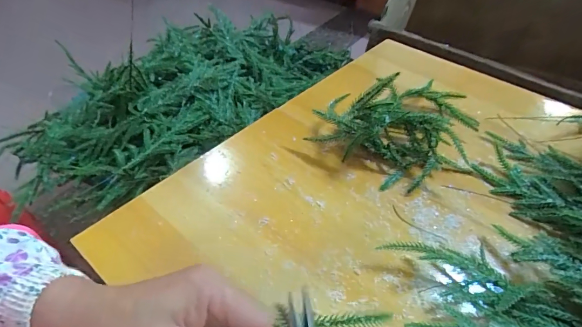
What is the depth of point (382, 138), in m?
0.408
